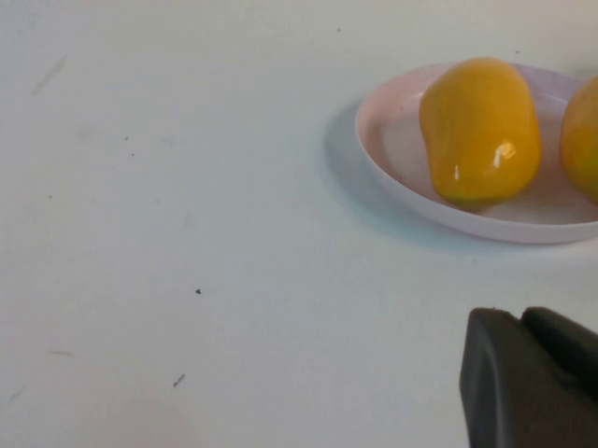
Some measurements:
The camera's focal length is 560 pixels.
The camera's distance to the spot at pixel [269, 46] is greater than its distance to the spot at pixel [98, 377] by 0.245 m.
From the spot at pixel [268, 78] to the spot at pixel [269, 46] it is 0.061 m.
The spot at pixel [591, 144] lies at roughly 0.294 m from the camera.
Looking at the spot at pixel [70, 68] and the spot at pixel [321, 172], the camera sits closer to the spot at pixel [321, 172].
Seen from the camera, the spot at pixel [150, 203] lies at a depth of 0.333 m.
